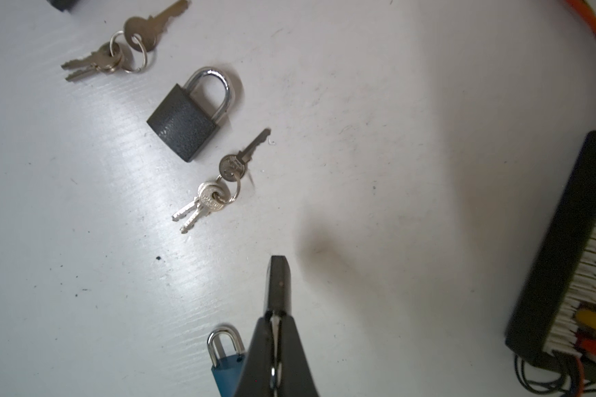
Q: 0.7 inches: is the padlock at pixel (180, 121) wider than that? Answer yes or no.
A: Yes
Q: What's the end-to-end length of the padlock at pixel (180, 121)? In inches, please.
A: ~2.0 inches
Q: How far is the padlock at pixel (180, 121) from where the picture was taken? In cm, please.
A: ~13.1 centimetres
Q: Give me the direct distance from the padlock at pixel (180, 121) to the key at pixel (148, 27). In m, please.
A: ~0.054 metres
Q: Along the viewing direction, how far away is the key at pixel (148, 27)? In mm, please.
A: ~131 millimetres
